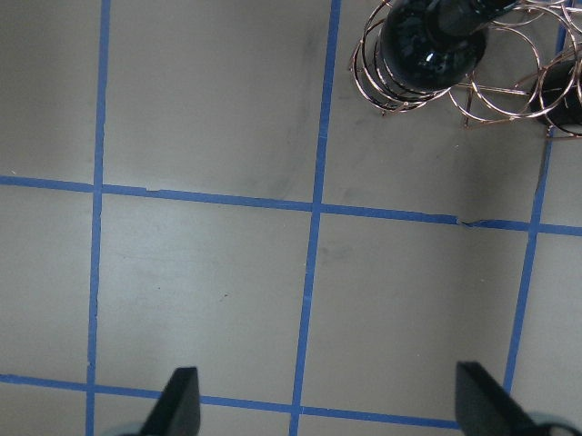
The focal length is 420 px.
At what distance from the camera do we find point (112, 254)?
47.6cm

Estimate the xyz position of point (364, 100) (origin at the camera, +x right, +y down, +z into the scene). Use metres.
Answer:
(0.072, -0.122, 0.445)

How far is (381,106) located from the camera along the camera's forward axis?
39.3cm

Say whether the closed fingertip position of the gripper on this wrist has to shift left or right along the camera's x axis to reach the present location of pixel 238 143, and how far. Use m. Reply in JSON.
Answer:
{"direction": "left", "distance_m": 0.073}

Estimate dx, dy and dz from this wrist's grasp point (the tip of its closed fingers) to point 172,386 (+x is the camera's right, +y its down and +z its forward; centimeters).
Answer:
(-4.9, -0.8, -3.2)

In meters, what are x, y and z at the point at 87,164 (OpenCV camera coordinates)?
(-0.231, -0.056, 0.465)

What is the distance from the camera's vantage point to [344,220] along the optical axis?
0.462 meters

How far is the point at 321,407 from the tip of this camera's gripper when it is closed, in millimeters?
369

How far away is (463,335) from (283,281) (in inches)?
8.35

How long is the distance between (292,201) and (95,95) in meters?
0.243

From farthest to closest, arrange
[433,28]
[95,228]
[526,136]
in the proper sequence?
[95,228], [526,136], [433,28]

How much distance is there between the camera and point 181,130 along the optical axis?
1.497 ft

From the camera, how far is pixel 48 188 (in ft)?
1.540

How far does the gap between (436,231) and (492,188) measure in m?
0.074

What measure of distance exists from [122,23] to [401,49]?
31.7 cm

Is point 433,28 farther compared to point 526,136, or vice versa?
point 526,136

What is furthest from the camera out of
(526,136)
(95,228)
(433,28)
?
(95,228)

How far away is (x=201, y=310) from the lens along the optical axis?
1.577 feet

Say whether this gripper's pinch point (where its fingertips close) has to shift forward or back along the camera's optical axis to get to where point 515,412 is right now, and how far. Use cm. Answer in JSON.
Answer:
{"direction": "back", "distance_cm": 4.8}

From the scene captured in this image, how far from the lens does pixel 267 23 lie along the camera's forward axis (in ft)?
1.442

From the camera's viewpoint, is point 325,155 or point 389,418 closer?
point 325,155

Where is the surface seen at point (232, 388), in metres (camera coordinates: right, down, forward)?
(-0.075, 0.202, 0.491)

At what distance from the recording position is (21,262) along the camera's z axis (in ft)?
1.578

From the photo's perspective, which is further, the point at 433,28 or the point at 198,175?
the point at 198,175

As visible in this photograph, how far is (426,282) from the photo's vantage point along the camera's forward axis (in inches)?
18.41

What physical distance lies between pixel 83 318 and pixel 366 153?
374 millimetres

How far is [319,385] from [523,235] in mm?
283
